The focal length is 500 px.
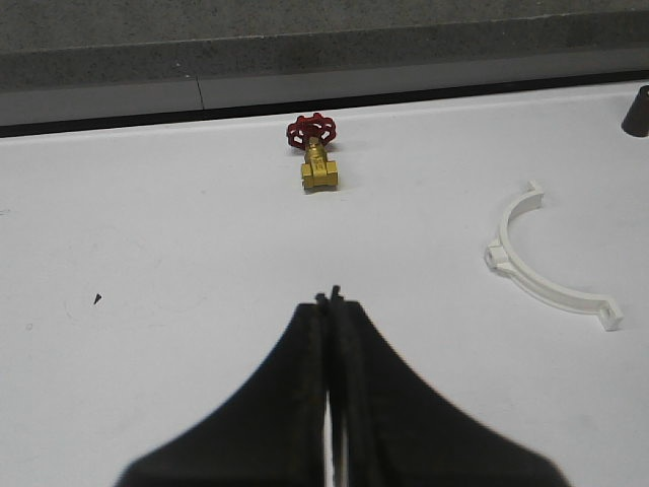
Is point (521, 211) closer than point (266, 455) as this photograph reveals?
No

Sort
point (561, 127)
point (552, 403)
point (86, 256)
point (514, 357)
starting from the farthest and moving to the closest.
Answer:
point (561, 127)
point (86, 256)
point (514, 357)
point (552, 403)

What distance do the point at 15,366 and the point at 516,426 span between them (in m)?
0.358

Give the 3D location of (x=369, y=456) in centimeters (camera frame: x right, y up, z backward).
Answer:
(0.6, -3.1, -6.7)

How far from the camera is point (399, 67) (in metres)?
0.557

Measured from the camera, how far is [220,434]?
0.066m

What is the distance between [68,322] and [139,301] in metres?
0.054

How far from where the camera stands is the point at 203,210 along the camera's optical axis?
1.554 feet

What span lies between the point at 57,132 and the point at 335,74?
0.315 meters

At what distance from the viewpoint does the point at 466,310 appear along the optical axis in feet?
1.300

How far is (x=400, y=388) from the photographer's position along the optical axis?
0.081 meters

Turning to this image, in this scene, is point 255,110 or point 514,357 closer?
point 514,357

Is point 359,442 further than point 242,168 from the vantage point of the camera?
No

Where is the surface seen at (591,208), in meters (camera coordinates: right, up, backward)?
(0.249, 0.012, -0.468)

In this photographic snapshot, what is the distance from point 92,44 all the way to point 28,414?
340 millimetres

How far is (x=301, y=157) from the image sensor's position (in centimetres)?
52.3

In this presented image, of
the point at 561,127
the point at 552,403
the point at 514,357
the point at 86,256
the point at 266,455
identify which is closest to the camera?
the point at 266,455

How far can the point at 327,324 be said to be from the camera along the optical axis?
0.387ft

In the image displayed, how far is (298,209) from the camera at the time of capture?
473 millimetres

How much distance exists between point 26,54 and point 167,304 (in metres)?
0.290

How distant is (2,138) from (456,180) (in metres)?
0.490

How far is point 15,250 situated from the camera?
0.441 metres

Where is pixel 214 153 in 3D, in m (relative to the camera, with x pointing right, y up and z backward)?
(-0.118, 0.071, -0.529)
